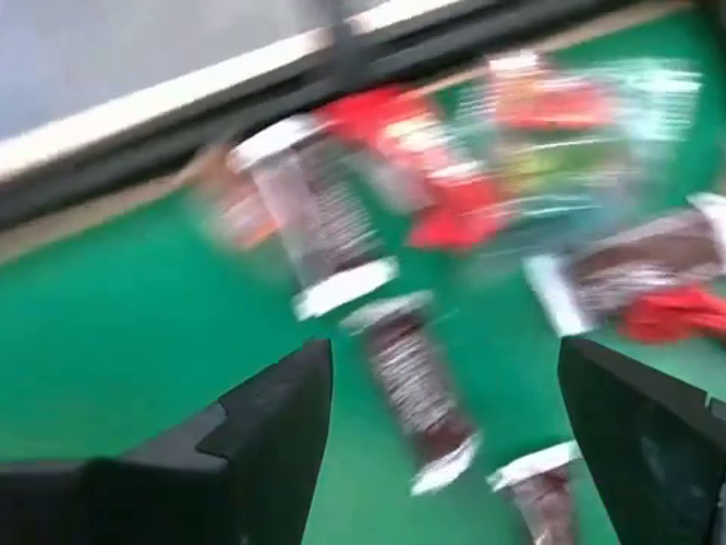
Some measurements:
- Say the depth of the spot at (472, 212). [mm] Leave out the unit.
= 174
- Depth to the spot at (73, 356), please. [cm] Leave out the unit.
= 21.6
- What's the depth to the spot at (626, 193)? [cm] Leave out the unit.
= 17.5
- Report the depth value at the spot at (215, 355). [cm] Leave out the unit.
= 20.3
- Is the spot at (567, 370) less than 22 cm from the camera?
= yes
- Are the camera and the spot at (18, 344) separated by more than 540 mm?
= no
